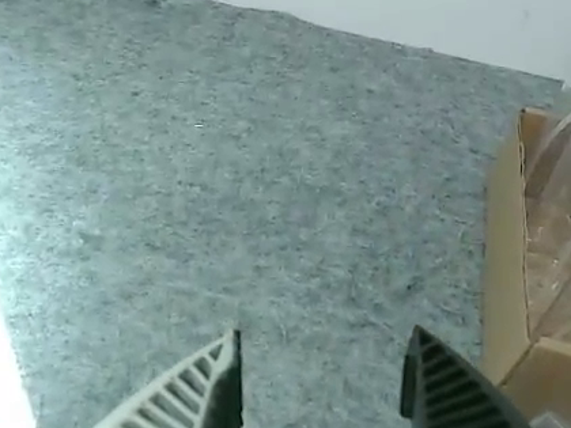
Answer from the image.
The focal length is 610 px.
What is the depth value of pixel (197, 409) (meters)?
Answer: The depth is 0.103 meters.
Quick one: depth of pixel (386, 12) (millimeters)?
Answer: Estimated at 462 millimeters.
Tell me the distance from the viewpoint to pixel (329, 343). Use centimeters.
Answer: Its depth is about 26.2 centimeters.
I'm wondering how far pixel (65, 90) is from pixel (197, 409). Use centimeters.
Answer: Around 32.0 centimeters.
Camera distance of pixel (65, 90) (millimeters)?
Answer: I'd estimate 381 millimeters.
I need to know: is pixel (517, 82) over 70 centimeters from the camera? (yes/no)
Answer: No
